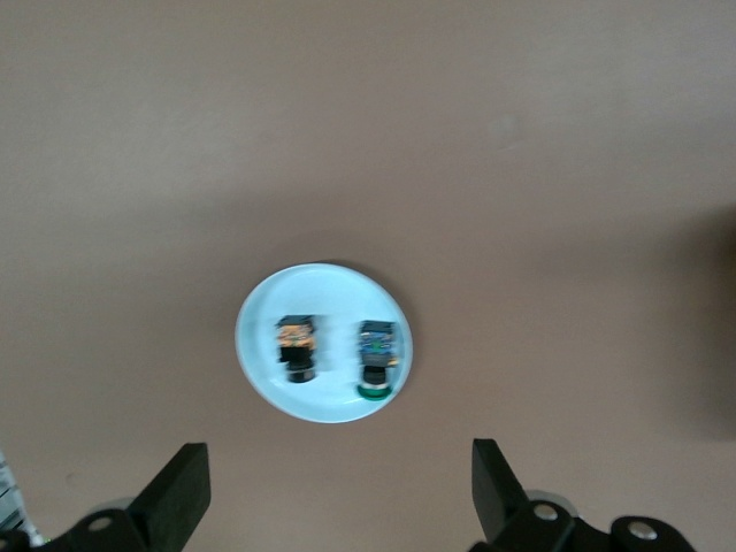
Checking alignment with the blue plate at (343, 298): does the arm go left or right? Left.
How far does the hand have to reach forward to get level with the blue plate, in cm? 30.4 cm.
Up-down offset from the TCP line to the blue plate, per the wrist camera, in cm? 1.7 cm up.
